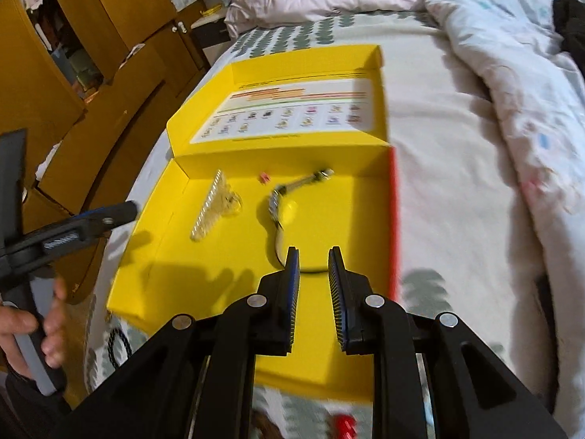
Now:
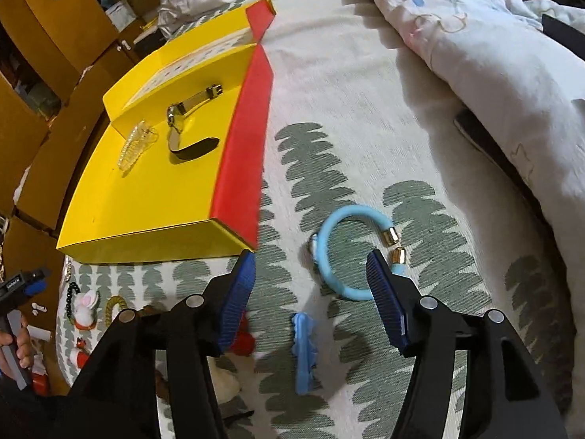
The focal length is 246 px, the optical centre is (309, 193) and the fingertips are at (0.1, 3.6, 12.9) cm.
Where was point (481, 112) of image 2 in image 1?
[557, 297]
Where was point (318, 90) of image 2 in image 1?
[440, 224]
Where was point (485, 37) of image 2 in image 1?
out of view
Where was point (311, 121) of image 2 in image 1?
[433, 269]
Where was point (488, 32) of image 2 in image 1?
out of view
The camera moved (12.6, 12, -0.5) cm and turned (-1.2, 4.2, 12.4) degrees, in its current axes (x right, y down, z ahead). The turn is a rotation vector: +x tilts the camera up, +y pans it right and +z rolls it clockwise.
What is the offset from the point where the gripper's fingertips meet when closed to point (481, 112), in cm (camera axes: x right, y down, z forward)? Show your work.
Same point in image 1: (557, 297)
Lens distortion: too large to triangulate
Depth by eye ≈ 16.5 cm
Right of the camera ≈ 14.8 cm
Down from the camera ≈ -7.0 cm
From the fingertips = (right, down, depth) − fingertips = (14.8, -7.0, 16.5) − (0.1, 3.6, 12.9) = (14.7, -10.6, 3.6) cm
If I closed now, would that point be between the fingertips? no
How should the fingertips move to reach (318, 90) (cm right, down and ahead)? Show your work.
Same point in image 1: (440, 224)
Lens distortion: too large to triangulate
Depth by eye ≈ 26.9 cm
Right of the camera ≈ 1.0 cm
Down from the camera ≈ -12.0 cm
From the fingertips = (right, down, depth) − fingertips = (1.0, -12.0, 26.9) − (0.1, 3.6, 12.9) = (0.9, -15.6, 14.0) cm
If I closed now, would that point be between the fingertips? no
